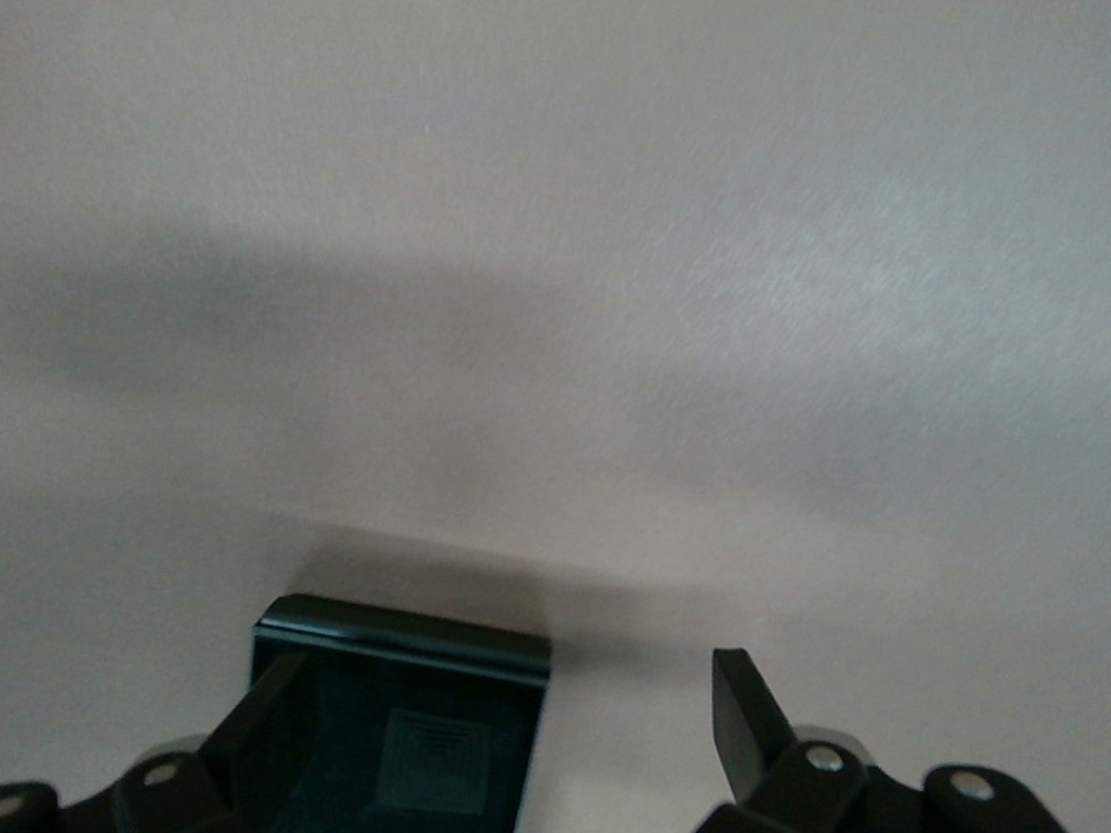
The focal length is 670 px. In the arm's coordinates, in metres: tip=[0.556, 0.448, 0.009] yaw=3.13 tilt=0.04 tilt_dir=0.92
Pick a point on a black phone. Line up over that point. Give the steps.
Black phone: at (408, 722)
Where the gripper would land: (515, 663)
Gap right in the picture ≈ -0.026 m
Gap up in the picture ≈ -0.012 m
Picture right, in the arm's axes = (cos(yaw), sin(yaw)) = (cos(3.13), sin(3.13)) = (-1.000, 0.012)
Picture up, in the arm's axes = (-sin(yaw), cos(yaw)) = (-0.012, -1.000)
Move = gap right * picture right + gap up * picture up = -0.026 * (-1.000, 0.012) + (-0.012) * (-0.012, -1.000) = (0.026, 0.012) m
Goal = tip + move = (0.556, 0.448) + (0.026, 0.012) = (0.582, 0.460) m
Length of the move = sqrt(0.026^2 + 0.012^2) = 0.029 m
Lined up to begin with (within 0.02 m)? 0.029 >= 0.02, so no
